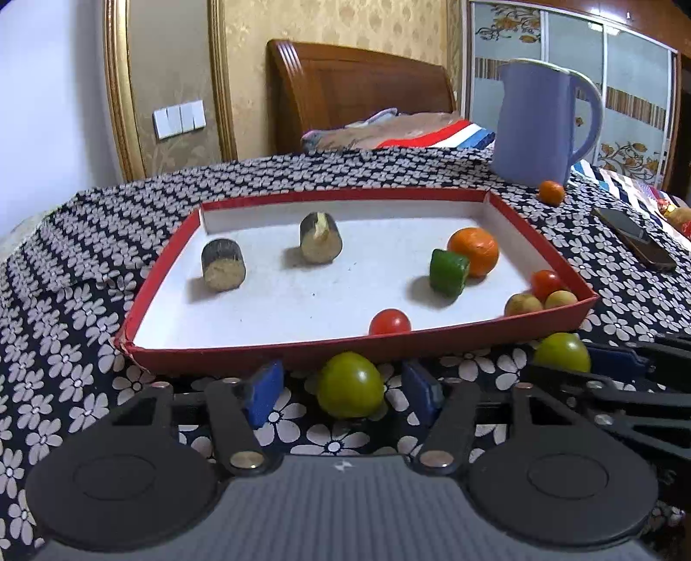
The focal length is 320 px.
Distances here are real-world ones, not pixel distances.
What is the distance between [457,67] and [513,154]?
2639mm

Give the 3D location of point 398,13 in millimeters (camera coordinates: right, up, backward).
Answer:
(357, 1757, -1492)

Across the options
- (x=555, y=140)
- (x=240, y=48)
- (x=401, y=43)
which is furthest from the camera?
(x=401, y=43)

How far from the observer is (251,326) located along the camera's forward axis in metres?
0.22

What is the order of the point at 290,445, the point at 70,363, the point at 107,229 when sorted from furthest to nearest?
the point at 107,229, the point at 70,363, the point at 290,445

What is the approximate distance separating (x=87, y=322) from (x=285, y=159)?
0.47 meters

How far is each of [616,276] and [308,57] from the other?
4.335 ft

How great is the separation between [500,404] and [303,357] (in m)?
0.11

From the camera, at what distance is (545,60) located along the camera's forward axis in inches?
87.27

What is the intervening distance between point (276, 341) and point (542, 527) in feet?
0.61

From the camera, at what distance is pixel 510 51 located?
240.9cm

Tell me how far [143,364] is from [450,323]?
20.1cm

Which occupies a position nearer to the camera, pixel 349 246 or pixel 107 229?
pixel 349 246

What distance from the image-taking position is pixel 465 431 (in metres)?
0.07

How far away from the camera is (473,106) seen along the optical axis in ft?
9.77

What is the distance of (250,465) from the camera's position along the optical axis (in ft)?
0.19

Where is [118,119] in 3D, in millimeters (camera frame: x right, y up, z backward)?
(-625, 466, -647)

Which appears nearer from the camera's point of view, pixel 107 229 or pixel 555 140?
pixel 107 229

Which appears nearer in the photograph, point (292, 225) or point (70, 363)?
point (70, 363)

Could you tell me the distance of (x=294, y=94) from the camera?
41.54 inches

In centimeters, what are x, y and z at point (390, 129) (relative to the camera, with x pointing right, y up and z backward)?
(20.3, 67.5, -125.8)

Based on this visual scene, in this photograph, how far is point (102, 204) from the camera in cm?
45.2

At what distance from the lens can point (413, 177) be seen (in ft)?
1.56
